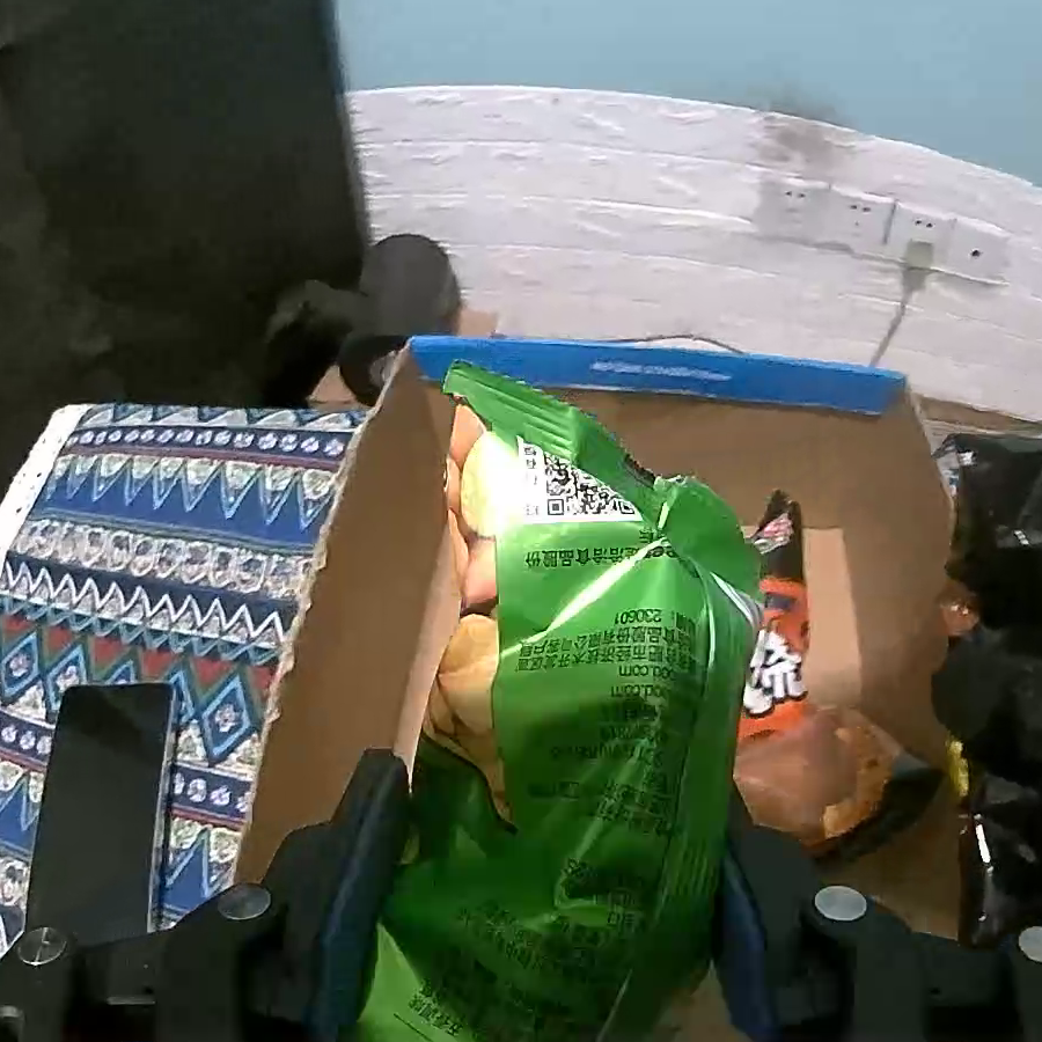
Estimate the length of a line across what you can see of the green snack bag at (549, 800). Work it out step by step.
Physical span ≈ 4.4 cm
Edge pixels: (415, 768), (723, 842)
Span in pixels = sqrt((723 - 415)^2 + (842 - 768)^2) = 317 px
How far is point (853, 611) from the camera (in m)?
0.334
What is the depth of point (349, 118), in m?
0.705
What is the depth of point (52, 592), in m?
0.350
